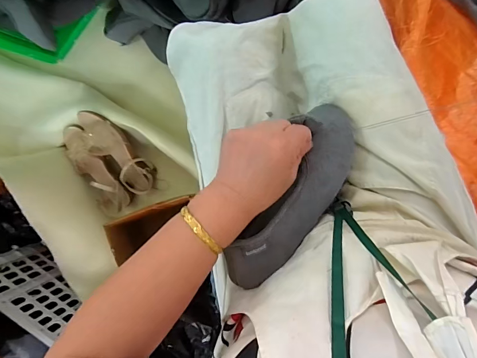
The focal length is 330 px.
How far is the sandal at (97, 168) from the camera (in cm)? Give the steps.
Opposite edges: (67, 126), (122, 211)
True size ≈ 26.2 cm
Size in the image = √((122 − 67)² + (211 − 126)²) = 101 px
Distance = focal length × true size ÷ size in the image = 330 × 26.2 ÷ 101 = 85.6 cm
